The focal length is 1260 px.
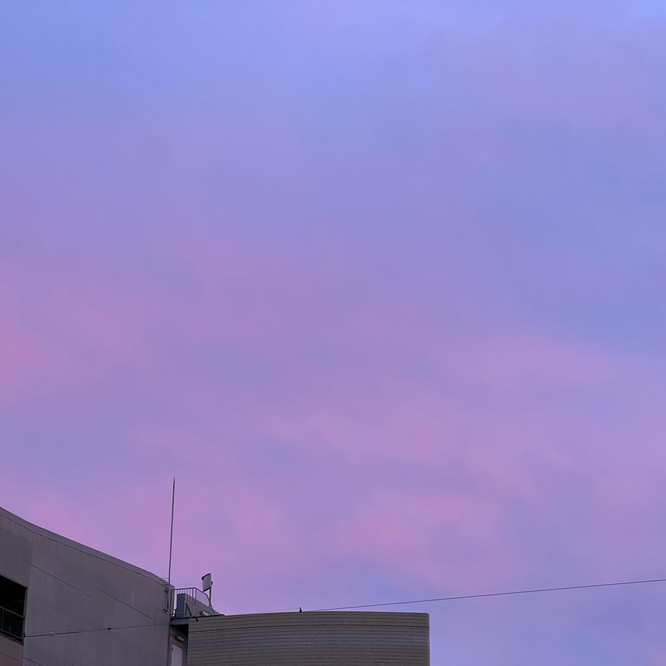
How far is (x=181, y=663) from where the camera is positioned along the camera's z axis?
218ft

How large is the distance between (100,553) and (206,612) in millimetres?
10550

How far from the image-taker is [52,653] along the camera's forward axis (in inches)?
2231

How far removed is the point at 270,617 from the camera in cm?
6138

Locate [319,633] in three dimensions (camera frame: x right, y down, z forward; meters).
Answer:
(-0.65, 14.42, 60.53)

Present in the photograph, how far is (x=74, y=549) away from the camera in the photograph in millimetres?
58875

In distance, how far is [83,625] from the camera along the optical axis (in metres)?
58.9

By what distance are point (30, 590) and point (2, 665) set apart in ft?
11.7

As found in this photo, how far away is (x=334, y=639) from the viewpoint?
60344 mm

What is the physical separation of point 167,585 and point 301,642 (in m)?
9.41

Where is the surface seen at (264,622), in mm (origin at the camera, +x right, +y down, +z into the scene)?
(-3318, 14072, 61344)

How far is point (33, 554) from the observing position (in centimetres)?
5584

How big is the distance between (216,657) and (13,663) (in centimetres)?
1096

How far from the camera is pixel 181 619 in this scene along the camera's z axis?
6569 cm

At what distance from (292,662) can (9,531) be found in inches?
594

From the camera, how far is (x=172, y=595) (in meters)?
66.5

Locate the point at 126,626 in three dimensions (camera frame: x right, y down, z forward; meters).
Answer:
(-10.21, 14.49, 62.19)

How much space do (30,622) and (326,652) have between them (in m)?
14.0
